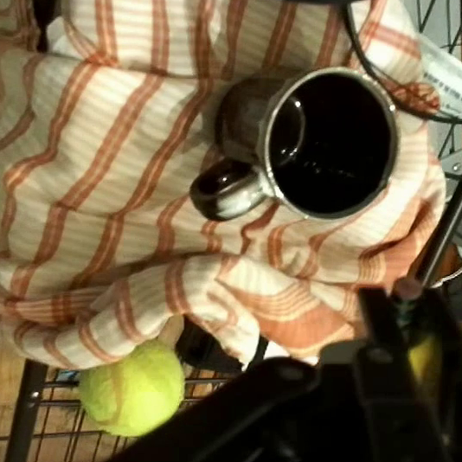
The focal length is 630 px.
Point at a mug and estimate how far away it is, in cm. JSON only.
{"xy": [304, 125], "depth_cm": 34.2}
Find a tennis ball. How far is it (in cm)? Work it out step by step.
Position in the image: (131, 388)
Edges: (87, 415), (181, 370)
Span in the image = sqrt((181 - 87)^2 + (415 - 370)^2) = 104 px
True span: about 6.1 cm
Depth = focal length * true span / span in the image = 630 * 6.1 / 104 = 37.0 cm
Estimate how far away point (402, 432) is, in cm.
9.6
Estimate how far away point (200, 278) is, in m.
0.305
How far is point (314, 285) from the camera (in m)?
0.405
